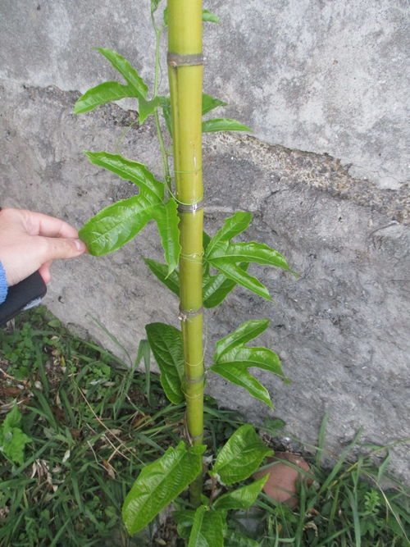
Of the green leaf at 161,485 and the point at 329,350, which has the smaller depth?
The green leaf at 161,485
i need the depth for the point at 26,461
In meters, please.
Approximately 1.45 m
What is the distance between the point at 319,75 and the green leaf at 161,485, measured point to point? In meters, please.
Approximately 0.64 m
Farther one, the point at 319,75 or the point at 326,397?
The point at 326,397
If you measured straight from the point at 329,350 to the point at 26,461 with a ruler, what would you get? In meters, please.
Approximately 0.66 m
